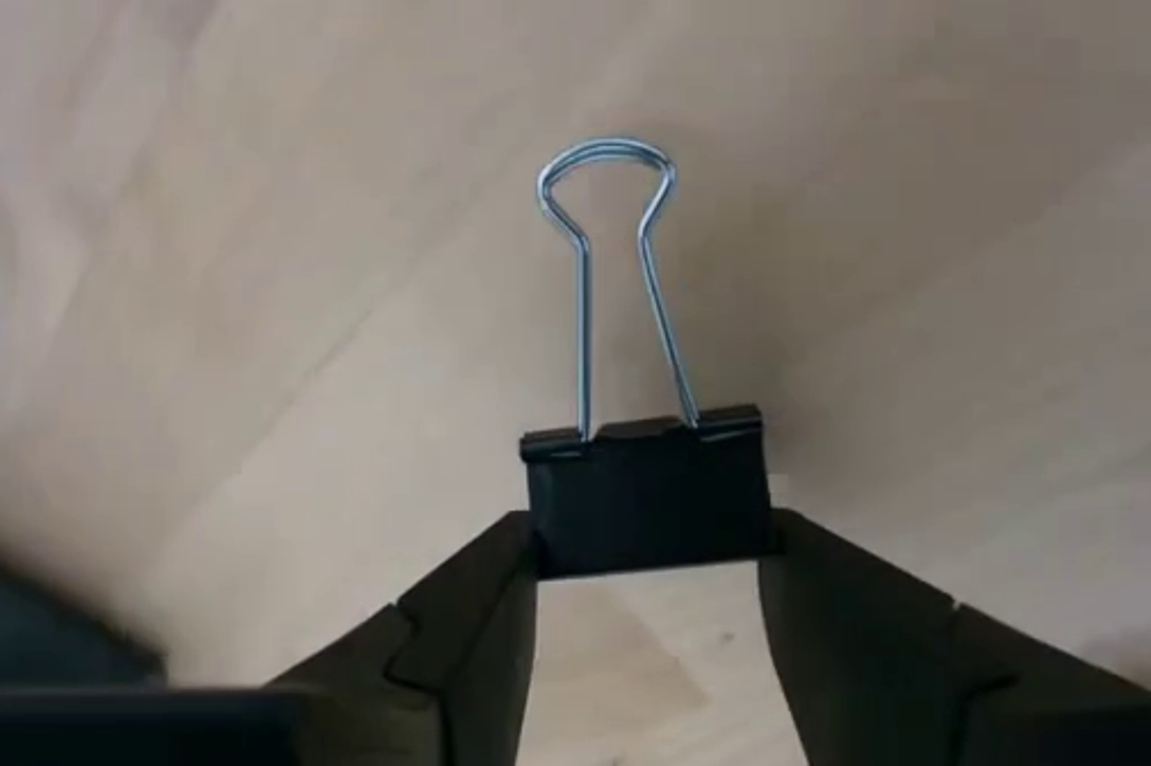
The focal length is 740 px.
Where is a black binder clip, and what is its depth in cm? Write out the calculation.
Pixel: (648, 491)
Opposite edges: (612, 137), (654, 568)
Size in the image = √((654 − 612)² + (568 − 137)²) = 433 px
Physical size ≈ 5.8 cm
Depth = focal length × physical size ÷ size in the image = 740 × 5.8 ÷ 433 = 9.9 cm
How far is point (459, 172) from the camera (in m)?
0.10
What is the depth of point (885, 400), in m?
0.10
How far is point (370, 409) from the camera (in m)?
0.14
